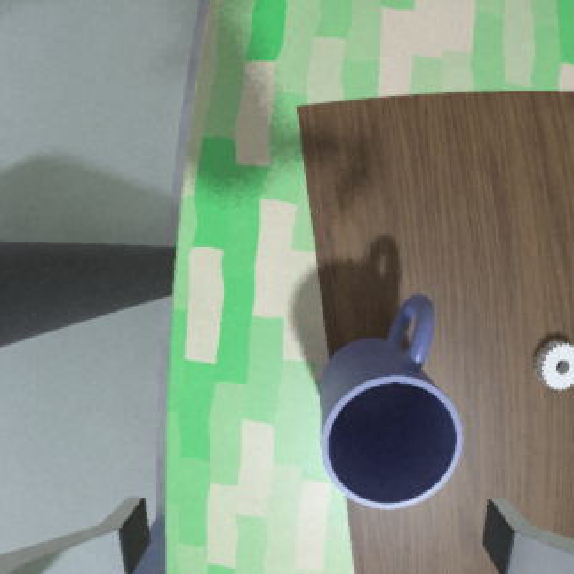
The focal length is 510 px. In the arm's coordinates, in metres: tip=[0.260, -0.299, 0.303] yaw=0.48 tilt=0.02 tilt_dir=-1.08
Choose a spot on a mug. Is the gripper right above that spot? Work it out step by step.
Mug: pixel (390, 420)
Going straight down, the gripper lands at: (317, 367)
Gap right in the picture: about 0.050 m
Gap up in the picture: about -0.035 m
Picture right, in the arm's axes = (cos(yaw), sin(yaw)) = (cos(0.48), sin(0.48)) = (0.887, 0.462)
Picture up, in the arm's axes = (-sin(yaw), cos(yaw)) = (-0.462, 0.887)
Move = gap right * picture right + gap up * picture up = 0.050 * (0.887, 0.462) + (-0.035) * (-0.462, 0.887) = (0.061, -0.008) m
Goal = tip + move = (0.260, -0.299) + (0.061, -0.008) = (0.321, -0.307) m
Distance to move = sqrt(0.061^2 + (-0.008)^2) = 0.062 m
Lined up (within 0.02 m)? 0.062 >= 0.02, so no
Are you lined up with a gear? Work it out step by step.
Gear: pixel (551, 361)
Going straight down, the gripper lands at: (317, 367)
Gap right in the picture: about 0.159 m
Gap up in the picture: about 0.006 m
Picture right, in the arm's axes = (cos(yaw), sin(yaw)) = (cos(0.48), sin(0.48)) = (0.887, 0.462)
Picture up, in the arm's axes = (-sin(yaw), cos(yaw)) = (-0.462, 0.887)
Move = gap right * picture right + gap up * picture up = 0.159 * (0.887, 0.462) + 0.006 * (-0.462, 0.887) = (0.138, 0.079) m
Goal = tip + move = (0.260, -0.299) + (0.138, 0.079) = (0.398, -0.220) m
Distance to move = sqrt(0.138^2 + 0.079^2) = 0.159 m
Lined up (within 0.02 m)? 0.159 >= 0.02, so no
